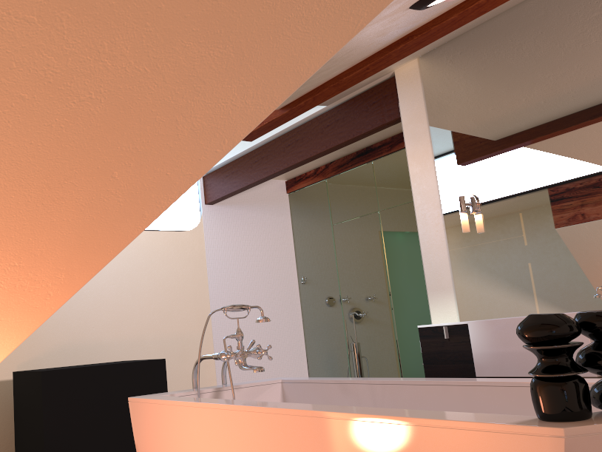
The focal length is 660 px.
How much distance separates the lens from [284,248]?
6.92 m

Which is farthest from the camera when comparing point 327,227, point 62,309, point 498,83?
point 327,227

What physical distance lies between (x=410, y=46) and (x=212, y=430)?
1787mm

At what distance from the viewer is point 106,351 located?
5584 mm

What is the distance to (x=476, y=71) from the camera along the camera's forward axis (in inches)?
150

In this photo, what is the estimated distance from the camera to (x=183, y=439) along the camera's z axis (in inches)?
94.7

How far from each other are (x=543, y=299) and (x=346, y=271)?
3002 millimetres

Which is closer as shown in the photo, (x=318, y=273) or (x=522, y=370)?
(x=522, y=370)

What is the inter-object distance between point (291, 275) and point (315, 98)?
3.71 m

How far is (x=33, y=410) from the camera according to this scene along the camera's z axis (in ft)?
14.2

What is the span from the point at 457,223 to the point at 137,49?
2898 millimetres

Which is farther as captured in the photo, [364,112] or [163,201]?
[364,112]

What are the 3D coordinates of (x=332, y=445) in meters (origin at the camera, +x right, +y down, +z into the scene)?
(0.08, 0.58, 1.71)

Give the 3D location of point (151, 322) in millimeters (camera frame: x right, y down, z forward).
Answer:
(-1348, 877, 5882)

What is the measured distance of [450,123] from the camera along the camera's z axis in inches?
156

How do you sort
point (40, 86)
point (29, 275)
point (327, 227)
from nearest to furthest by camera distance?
point (40, 86) < point (29, 275) < point (327, 227)

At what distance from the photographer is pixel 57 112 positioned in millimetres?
1306

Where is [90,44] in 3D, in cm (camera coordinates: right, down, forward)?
(-39, -34, 122)

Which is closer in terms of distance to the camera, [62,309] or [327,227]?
[62,309]

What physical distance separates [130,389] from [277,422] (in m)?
2.89

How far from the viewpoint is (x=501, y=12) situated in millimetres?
3715

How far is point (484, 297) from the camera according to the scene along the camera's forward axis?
3703 mm

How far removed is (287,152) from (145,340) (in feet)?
6.96
